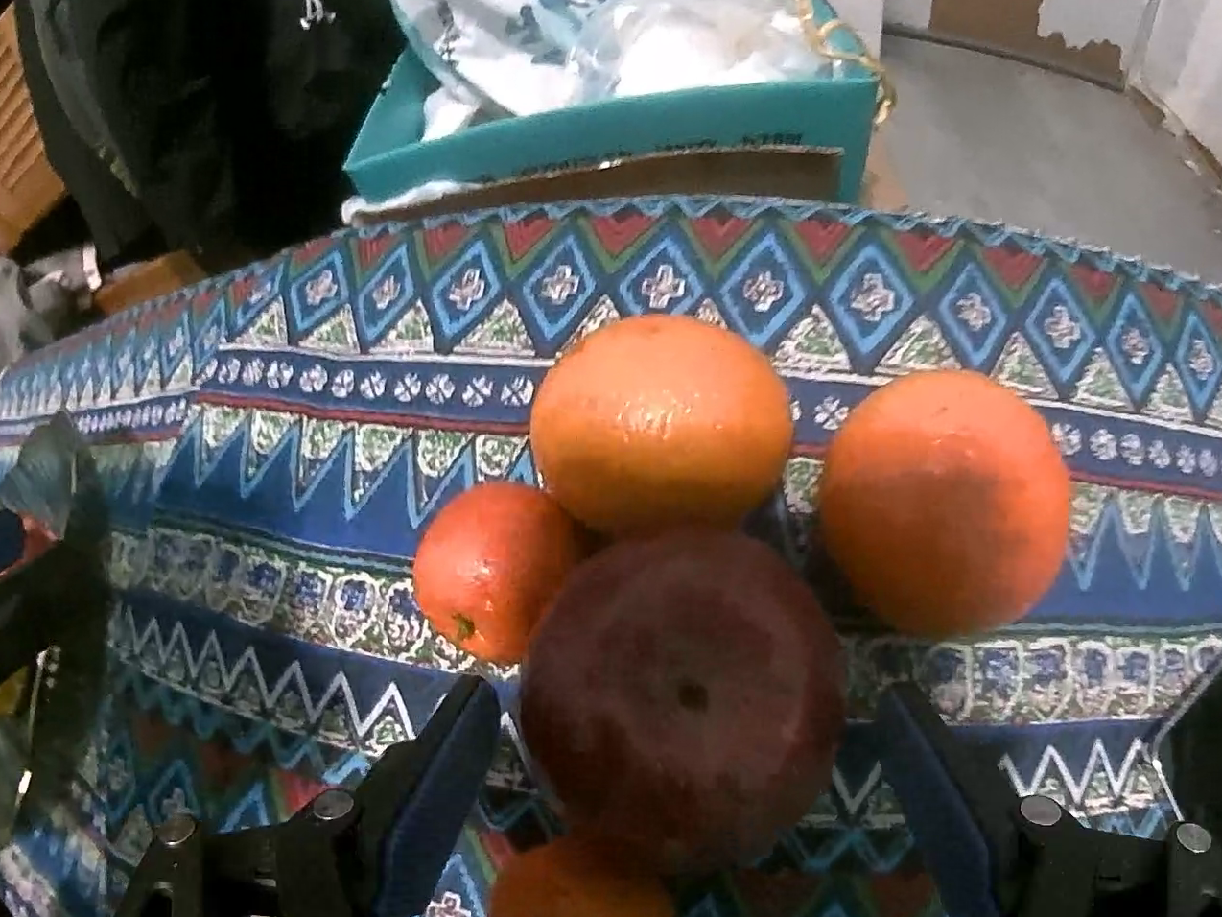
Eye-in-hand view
Query: Can you estimate how wide the dark apple actually is?
1: 19 mm
2: 62 mm
3: 34 mm
Result: 2
Query: Distance from camera: which is greater, the dark apple or the patterned cloth?
1: the patterned cloth
2: the dark apple
Result: 1
